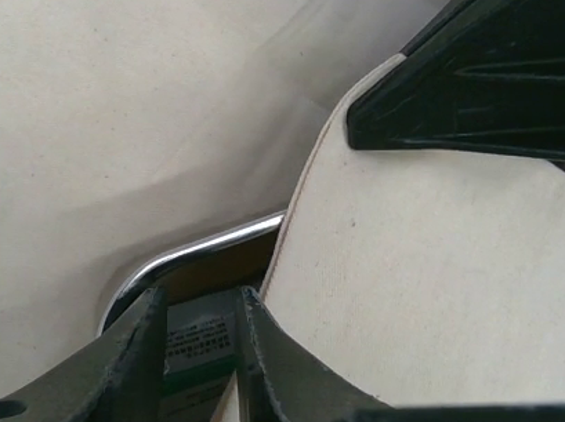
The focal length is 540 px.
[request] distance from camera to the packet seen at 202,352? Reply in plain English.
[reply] Depth: 7.6 in.
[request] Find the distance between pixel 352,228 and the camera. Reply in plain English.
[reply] About 6.9 in.
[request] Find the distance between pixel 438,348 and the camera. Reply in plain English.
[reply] Around 7.8 in.
